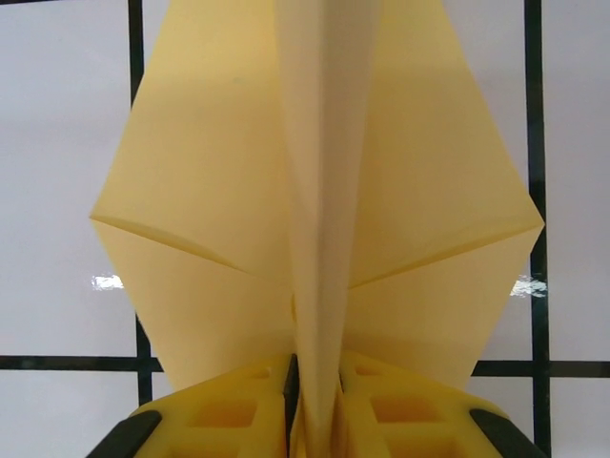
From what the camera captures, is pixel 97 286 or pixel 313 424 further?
pixel 97 286

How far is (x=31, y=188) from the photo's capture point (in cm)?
10.2

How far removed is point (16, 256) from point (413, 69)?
115 millimetres

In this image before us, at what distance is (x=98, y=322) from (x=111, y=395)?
0.02 meters

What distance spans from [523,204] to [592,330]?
3.5 cm

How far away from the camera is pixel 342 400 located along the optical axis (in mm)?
67

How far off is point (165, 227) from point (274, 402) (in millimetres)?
50

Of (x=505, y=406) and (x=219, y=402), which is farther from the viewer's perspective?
(x=505, y=406)

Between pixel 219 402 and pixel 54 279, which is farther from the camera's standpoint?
pixel 54 279

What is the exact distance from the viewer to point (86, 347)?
10.1 cm

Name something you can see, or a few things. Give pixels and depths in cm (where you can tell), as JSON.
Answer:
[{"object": "paper plane", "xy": [319, 191]}, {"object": "black grid lines", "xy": [136, 48], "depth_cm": 9.8}]

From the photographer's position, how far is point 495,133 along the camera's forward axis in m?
0.09

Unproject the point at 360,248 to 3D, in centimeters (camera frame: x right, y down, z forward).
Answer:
(1.3, 0.4, 9.0)

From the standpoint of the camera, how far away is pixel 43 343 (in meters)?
0.10

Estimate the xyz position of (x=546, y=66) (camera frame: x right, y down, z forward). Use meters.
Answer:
(0.058, -0.040, 0.089)

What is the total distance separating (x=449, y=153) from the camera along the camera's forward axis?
8.9 centimetres

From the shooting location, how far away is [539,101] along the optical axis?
89 millimetres

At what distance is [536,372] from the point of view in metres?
0.09
